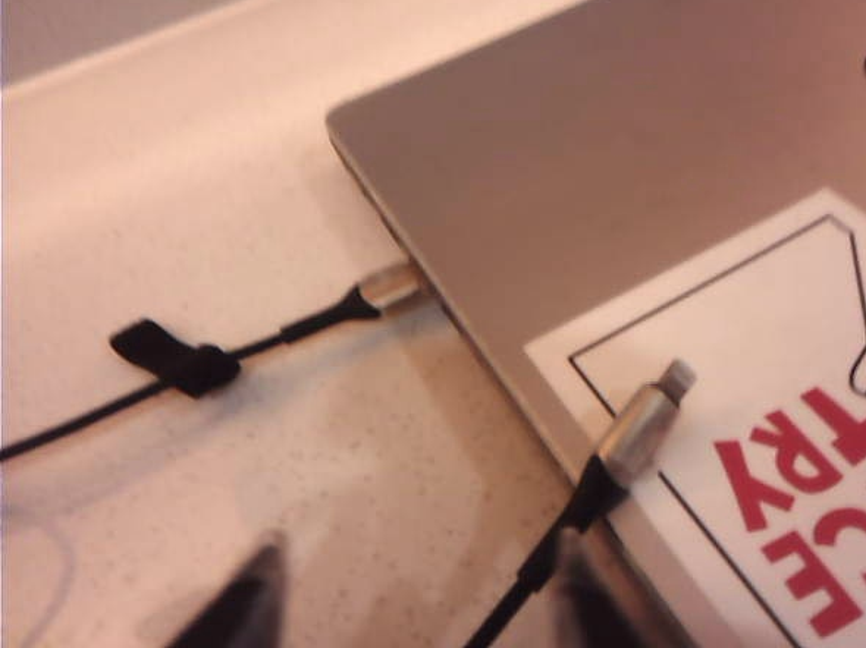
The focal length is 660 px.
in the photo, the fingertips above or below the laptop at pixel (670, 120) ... Below
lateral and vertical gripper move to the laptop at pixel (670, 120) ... Right 0.06 m, then up 0.03 m
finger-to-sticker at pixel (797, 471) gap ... 0.08 m
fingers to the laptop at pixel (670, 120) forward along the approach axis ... 0.14 m
